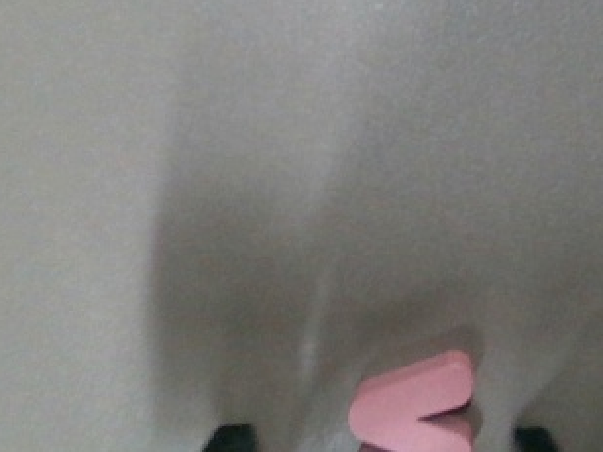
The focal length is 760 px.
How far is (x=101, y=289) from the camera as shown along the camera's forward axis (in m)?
0.16

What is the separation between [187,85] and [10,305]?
0.06 meters

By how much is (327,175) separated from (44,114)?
0.182 feet

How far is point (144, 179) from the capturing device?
0.502ft

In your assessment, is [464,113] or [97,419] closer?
[464,113]

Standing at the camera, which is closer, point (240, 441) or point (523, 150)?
point (523, 150)

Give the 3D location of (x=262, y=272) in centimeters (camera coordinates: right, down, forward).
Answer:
(-0.7, 0.9, 15.2)

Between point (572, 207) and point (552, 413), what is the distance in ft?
0.14

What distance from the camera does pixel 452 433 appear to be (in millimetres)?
143

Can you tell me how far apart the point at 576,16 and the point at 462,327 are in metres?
0.06

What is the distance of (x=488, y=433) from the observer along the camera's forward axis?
0.488 ft

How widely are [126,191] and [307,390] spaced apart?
0.05 m

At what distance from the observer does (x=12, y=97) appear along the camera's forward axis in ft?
0.51

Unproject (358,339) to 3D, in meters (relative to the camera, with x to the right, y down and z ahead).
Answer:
(0.011, 0.022, 0.150)

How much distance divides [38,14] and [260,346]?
0.249ft

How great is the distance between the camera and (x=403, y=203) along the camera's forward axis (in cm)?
14.3

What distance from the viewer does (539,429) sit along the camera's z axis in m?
0.15

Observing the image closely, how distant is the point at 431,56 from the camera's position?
13.7 cm

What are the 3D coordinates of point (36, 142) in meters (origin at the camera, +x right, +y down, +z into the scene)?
(-0.050, -0.016, 0.156)

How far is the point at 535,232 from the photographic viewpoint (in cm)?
13.9

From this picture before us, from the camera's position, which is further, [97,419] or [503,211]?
[97,419]
